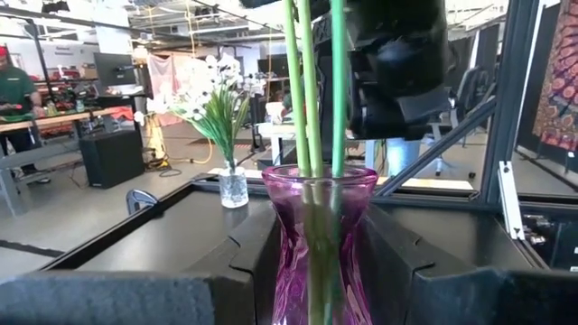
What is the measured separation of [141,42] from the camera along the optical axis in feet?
14.98

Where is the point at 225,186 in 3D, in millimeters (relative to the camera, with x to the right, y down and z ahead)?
(-151, 50, 676)

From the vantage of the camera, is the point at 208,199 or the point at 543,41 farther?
the point at 543,41

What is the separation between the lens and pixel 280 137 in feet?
6.12

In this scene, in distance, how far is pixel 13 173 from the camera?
10.271 ft

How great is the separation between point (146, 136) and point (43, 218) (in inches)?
75.06

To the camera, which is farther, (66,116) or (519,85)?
(66,116)

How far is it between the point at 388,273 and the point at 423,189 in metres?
0.70

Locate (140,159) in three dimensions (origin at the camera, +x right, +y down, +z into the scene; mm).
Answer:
(-1910, -71, 3696)

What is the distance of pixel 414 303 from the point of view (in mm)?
59

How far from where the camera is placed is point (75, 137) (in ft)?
11.33

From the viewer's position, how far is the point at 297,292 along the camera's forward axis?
89mm

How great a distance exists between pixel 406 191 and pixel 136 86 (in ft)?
13.86

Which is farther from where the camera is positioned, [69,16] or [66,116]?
[69,16]

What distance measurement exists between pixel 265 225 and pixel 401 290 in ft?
0.12

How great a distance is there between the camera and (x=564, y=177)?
2.88 metres

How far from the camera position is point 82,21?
4.08 metres
